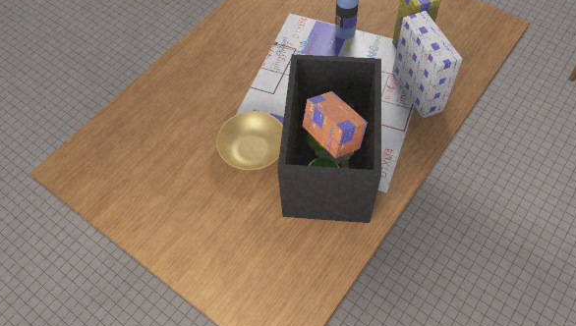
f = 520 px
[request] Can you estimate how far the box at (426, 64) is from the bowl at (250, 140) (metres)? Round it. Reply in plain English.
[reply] approx 0.5m
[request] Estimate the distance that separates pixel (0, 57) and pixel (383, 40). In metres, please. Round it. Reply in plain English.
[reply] That's roughly 2.0m.
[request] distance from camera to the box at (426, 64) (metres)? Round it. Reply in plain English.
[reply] The camera is 1.2m from the box at (426, 64).
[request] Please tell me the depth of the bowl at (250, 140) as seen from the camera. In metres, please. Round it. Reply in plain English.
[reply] It's roughly 1.3m from the lens.
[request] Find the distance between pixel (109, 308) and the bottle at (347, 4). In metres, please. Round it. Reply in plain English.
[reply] It comes to 1.3m.
